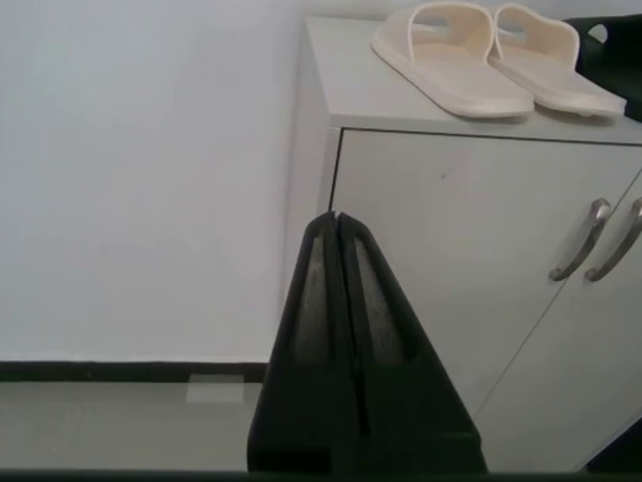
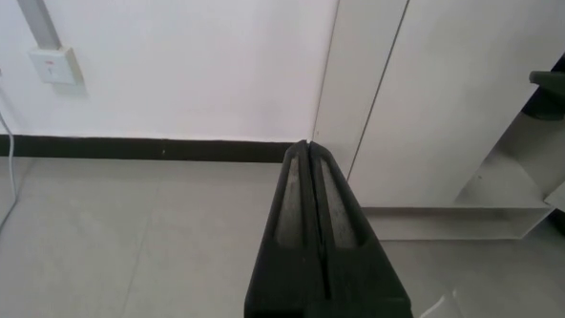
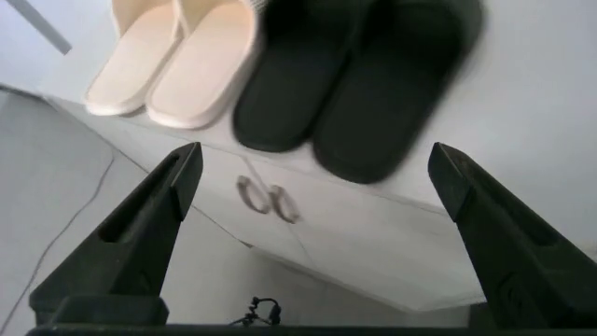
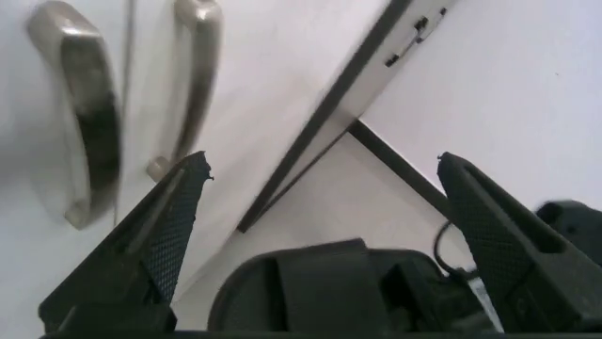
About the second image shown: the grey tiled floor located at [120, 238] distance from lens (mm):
556
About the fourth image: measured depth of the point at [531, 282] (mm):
74
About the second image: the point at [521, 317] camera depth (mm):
544
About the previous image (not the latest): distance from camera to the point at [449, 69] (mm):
305
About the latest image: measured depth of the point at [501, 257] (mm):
86
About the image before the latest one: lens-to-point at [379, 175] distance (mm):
289
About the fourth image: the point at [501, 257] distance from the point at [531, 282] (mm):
12
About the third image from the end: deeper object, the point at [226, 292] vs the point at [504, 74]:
point at [226, 292]
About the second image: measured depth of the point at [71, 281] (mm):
499
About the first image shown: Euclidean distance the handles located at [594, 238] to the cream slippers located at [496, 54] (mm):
147
